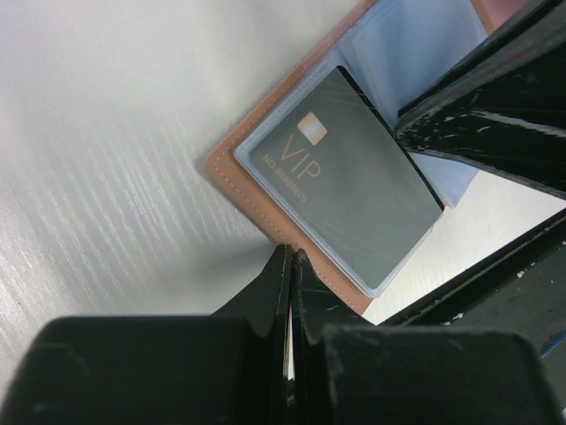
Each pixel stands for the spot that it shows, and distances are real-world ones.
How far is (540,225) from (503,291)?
52 mm

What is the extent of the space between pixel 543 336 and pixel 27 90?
306 millimetres

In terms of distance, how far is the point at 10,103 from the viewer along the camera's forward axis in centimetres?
10.8

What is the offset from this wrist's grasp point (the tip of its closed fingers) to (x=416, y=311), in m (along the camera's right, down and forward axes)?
(0.069, 0.034, 0.039)

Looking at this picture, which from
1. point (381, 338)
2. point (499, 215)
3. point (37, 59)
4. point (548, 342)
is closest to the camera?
point (381, 338)

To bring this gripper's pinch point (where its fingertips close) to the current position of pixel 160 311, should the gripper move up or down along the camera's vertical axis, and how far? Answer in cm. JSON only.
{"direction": "down", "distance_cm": 1.9}

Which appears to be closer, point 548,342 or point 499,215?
point 499,215

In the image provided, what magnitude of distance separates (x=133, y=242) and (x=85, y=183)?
26mm

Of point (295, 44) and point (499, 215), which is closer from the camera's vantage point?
point (295, 44)

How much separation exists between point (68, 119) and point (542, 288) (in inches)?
10.93

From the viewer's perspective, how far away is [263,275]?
0.108 meters

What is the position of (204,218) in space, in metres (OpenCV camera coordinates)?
(-0.033, 0.002, 0.136)

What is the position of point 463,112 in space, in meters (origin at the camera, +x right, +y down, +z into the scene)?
(0.060, -0.034, 0.116)

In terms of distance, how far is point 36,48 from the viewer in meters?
0.109

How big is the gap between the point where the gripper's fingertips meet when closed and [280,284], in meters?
0.048

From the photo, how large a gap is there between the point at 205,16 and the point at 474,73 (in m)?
0.099

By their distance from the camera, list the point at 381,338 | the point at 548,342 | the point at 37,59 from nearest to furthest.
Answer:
the point at 381,338 → the point at 37,59 → the point at 548,342

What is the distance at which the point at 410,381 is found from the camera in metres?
0.030

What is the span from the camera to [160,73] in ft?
0.408

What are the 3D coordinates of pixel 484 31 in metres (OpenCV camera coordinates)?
(0.100, -0.093, 0.174)

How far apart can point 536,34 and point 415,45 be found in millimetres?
68

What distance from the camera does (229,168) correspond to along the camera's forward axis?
0.137 metres

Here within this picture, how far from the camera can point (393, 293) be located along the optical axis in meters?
0.179

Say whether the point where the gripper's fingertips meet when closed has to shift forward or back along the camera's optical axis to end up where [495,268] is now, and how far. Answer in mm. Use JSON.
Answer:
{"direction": "forward", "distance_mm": 60}

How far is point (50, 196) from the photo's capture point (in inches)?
4.54

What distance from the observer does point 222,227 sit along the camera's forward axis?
140 millimetres

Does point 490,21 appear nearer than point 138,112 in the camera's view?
No
